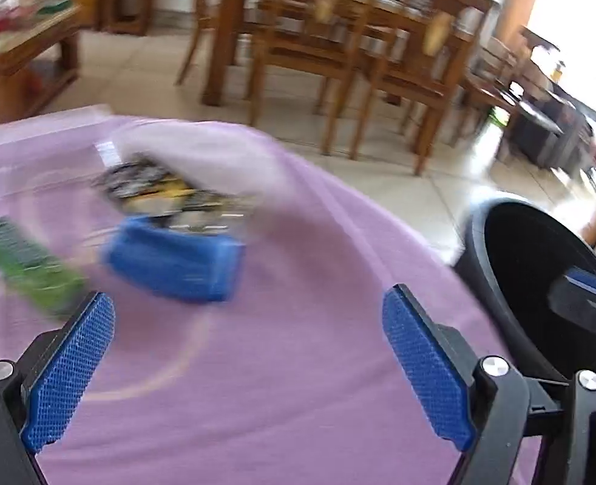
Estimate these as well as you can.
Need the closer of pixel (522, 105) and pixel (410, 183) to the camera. pixel (410, 183)
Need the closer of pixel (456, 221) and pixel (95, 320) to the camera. pixel (95, 320)
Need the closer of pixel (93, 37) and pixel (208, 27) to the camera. pixel (208, 27)
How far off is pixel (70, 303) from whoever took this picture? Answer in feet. 0.6
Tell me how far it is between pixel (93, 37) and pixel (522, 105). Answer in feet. 11.1
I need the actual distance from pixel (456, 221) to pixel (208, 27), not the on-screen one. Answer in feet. 5.6
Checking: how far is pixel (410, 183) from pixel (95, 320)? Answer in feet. 6.4
